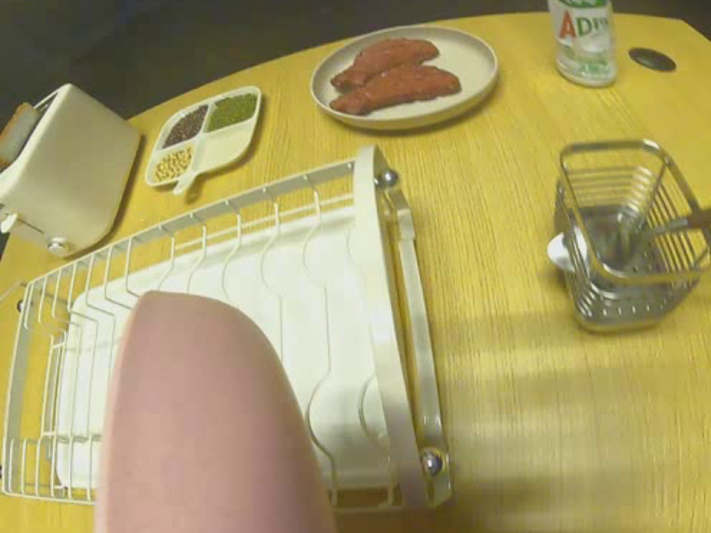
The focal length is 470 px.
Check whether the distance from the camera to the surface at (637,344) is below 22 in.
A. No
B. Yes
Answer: B.
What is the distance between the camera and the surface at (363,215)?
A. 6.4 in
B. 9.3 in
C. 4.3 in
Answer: B.
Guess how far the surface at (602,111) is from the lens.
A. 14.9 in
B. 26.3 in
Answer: A.
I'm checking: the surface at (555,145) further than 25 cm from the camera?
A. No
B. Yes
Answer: B.
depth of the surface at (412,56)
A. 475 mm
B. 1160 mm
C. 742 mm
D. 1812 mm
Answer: A.
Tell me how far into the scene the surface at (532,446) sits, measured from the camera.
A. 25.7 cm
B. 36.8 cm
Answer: A.
